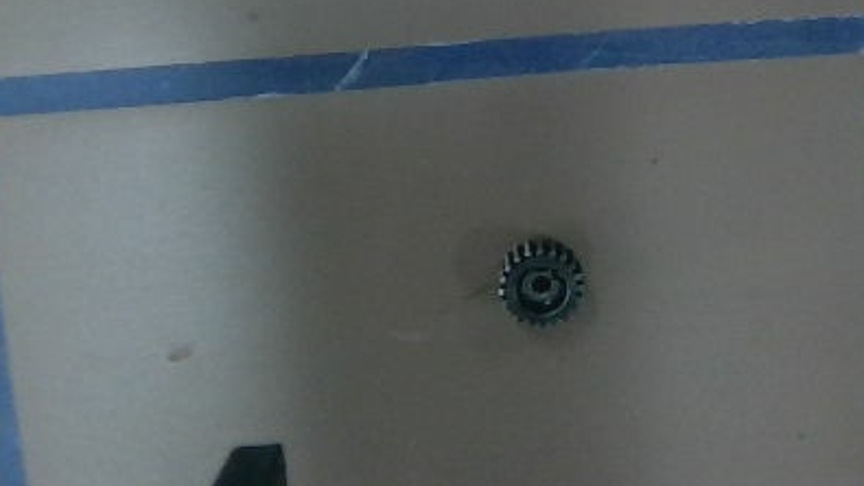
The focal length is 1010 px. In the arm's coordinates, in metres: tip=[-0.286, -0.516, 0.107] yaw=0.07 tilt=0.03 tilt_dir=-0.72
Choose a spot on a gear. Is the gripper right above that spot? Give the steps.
Gear: at (543, 279)
Going straight down, the gripper lands at: (549, 263)
Error right in the image ≈ -0.001 m
Error up in the image ≈ -0.005 m
Image right, in the arm's axes = (cos(yaw), sin(yaw)) = (cos(0.07), sin(0.07)) = (0.998, 0.070)
Image up, in the arm's axes = (-sin(yaw), cos(yaw)) = (-0.070, 0.998)
Move = error right × image right + error up × image up = -0.001 × (0.998, 0.070) + (-0.005) × (-0.070, 0.998) = (-0.001, -0.005) m
Goal = tip + move = (-0.286, -0.516) + (-0.001, -0.005) = (-0.287, -0.521) m
Length of the move = √((-0.001)² + (-0.005)²) = 0.005 m
Lined up (within 0.02 m)? 0.005 < 0.02, so yes
